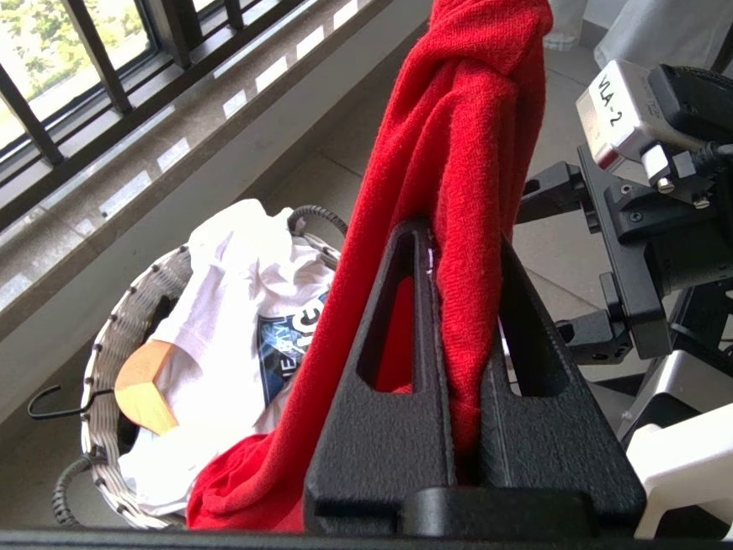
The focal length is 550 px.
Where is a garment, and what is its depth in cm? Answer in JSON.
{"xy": [237, 328], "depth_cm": 67.1}
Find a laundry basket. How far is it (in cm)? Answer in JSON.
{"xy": [158, 285], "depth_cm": 72.0}
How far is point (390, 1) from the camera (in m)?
1.22
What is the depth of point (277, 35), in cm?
105.8
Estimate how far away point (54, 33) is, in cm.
74.3
